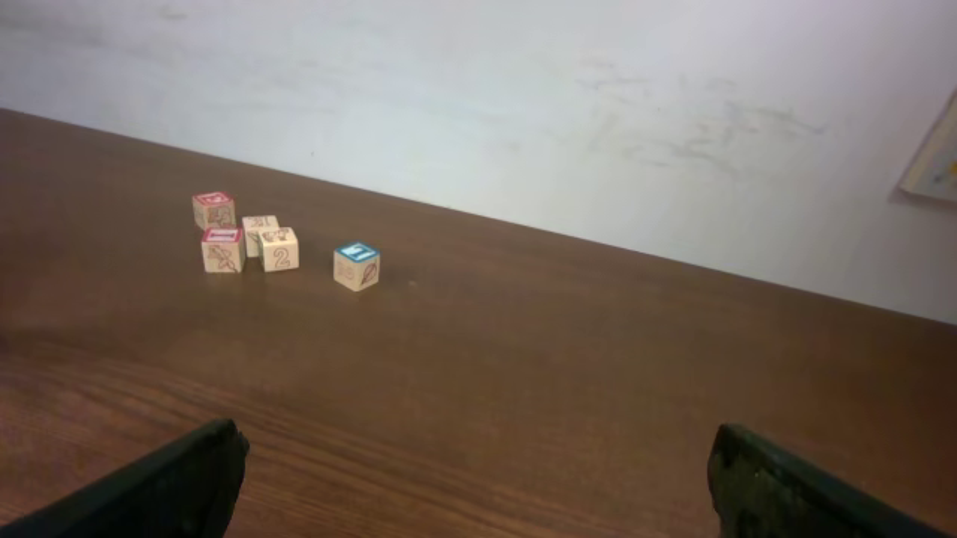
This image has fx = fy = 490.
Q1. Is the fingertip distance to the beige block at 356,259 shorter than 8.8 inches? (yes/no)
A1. no

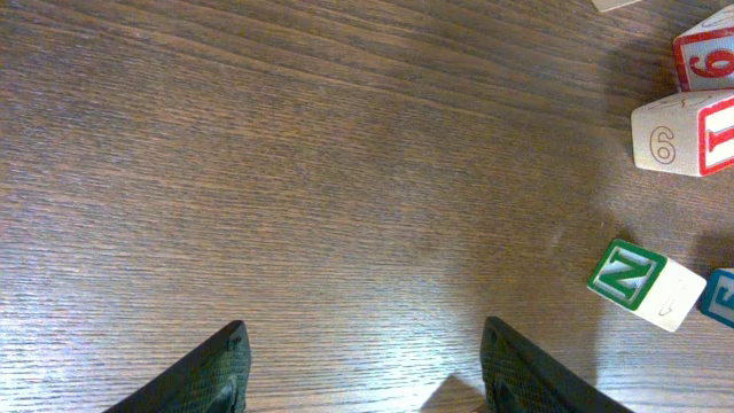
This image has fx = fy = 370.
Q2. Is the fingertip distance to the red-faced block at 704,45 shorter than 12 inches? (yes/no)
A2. yes

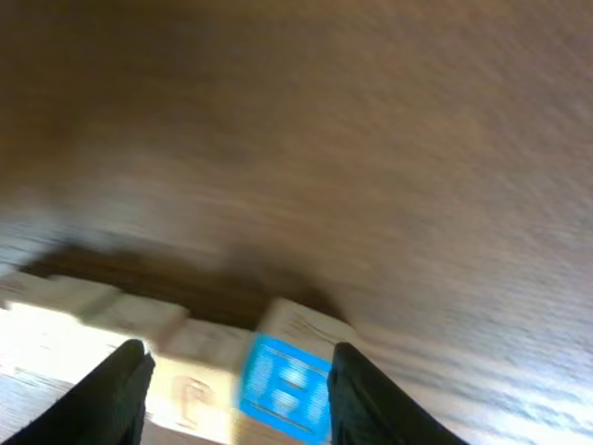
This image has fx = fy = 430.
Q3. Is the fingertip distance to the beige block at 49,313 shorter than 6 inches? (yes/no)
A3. yes

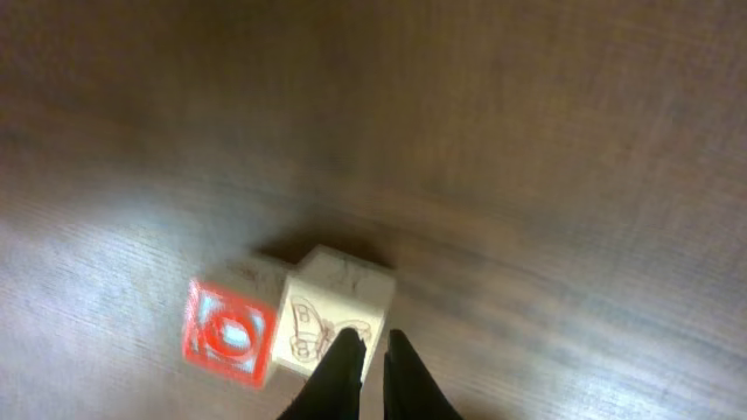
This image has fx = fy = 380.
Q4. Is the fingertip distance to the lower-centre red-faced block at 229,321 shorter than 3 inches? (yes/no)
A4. yes

